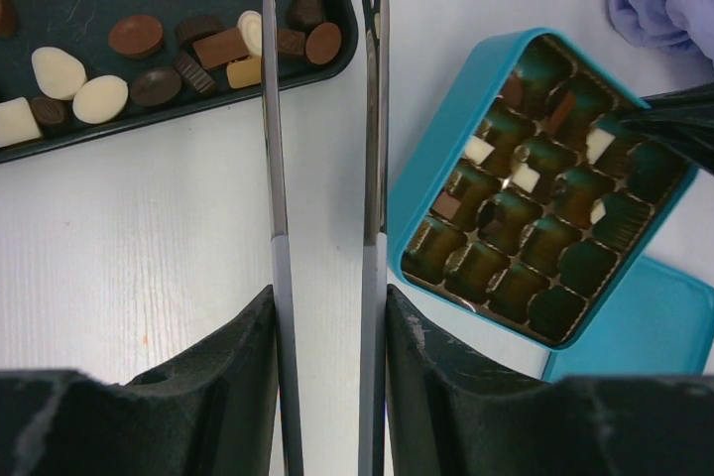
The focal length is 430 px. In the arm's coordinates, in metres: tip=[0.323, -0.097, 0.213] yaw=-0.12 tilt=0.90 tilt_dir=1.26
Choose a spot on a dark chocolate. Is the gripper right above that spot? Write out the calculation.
Dark chocolate: at (197, 78)
Spot straight below the gripper: (276, 260)
Error right in the picture ≈ -0.057 m
Error up in the picture ≈ 0.133 m
Picture right, in the arm's axes = (cos(yaw), sin(yaw)) = (cos(-0.12), sin(-0.12)) = (0.993, -0.120)
Picture up, in the arm's axes = (-sin(yaw), cos(yaw)) = (0.120, 0.993)
Move = error right * picture right + error up * picture up = -0.057 * (0.993, -0.120) + 0.133 * (0.120, 0.993) = (-0.041, 0.139) m
New position = tip + move = (0.323, -0.097) + (-0.041, 0.139) = (0.282, 0.042) m
Length of the move = sqrt((-0.041)^2 + 0.139^2) = 0.145 m
Lined up (within 0.02 m)? 0.145 >= 0.02, so no
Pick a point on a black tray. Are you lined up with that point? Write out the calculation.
Black tray: at (65, 24)
Spot straight below the gripper: (276, 260)
Error right in the picture ≈ -0.148 m
Error up in the picture ≈ 0.172 m
Picture right, in the arm's axes = (cos(yaw), sin(yaw)) = (cos(-0.12), sin(-0.12)) = (0.993, -0.120)
Picture up, in the arm's axes = (-sin(yaw), cos(yaw)) = (0.120, 0.993)
Move = error right * picture right + error up * picture up = -0.148 * (0.993, -0.120) + 0.172 * (0.120, 0.993) = (-0.126, 0.189) m
New position = tip + move = (0.323, -0.097) + (-0.126, 0.189) = (0.197, 0.092) m
Length of the move = sqrt((-0.126)^2 + 0.189^2) = 0.227 m
Lined up (within 0.02 m)? 0.227 >= 0.02, so no
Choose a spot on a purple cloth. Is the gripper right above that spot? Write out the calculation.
Purple cloth: at (684, 27)
Spot straight below the gripper: (276, 260)
Error right in the picture ≈ 0.343 m
Error up in the picture ≈ 0.194 m
Picture right, in the arm's axes = (cos(yaw), sin(yaw)) = (cos(-0.12), sin(-0.12)) = (0.993, -0.120)
Picture up, in the arm's axes = (-sin(yaw), cos(yaw)) = (0.120, 0.993)
Move = error right * picture right + error up * picture up = 0.343 * (0.993, -0.120) + 0.194 * (0.120, 0.993) = (0.364, 0.151) m
New position = tip + move = (0.323, -0.097) + (0.364, 0.151) = (0.687, 0.054) m
Length of the move = sqrt(0.364^2 + 0.151^2) = 0.394 m
Lined up (within 0.02 m)? 0.394 >= 0.02, so no
